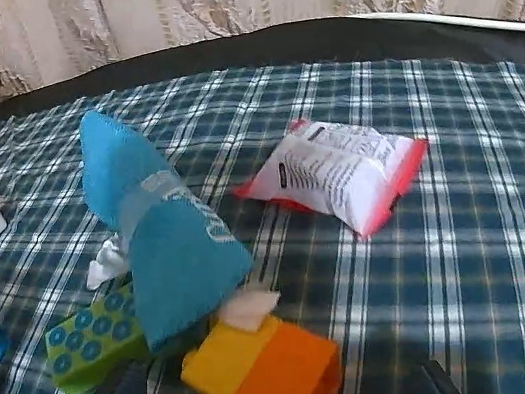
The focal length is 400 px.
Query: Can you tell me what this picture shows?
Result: A white and red packet, a blue item with a pale band, and green and yellow-orange objects lie on a dark plaid cloth.
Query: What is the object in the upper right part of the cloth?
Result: A white and red packet
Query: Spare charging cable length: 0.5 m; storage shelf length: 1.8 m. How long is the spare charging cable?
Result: The spare charging cable is 0.5 m long.
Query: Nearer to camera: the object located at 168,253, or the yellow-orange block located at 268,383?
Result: The yellow-orange block
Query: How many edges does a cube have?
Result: Twelve edges
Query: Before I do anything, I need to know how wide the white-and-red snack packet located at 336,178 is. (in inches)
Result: 2.5 inches
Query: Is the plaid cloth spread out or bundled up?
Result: Spread out
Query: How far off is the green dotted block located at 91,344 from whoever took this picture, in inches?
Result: 5.8 inches
